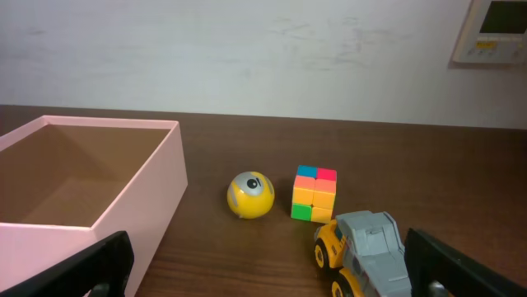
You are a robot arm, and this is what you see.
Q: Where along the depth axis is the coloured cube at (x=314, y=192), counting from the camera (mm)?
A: 313 mm
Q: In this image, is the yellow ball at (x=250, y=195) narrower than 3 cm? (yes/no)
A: No
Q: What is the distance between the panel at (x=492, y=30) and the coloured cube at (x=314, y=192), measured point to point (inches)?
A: 19 in
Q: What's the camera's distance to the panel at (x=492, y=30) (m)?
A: 0.49 m
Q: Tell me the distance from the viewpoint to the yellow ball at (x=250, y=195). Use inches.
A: 12 in
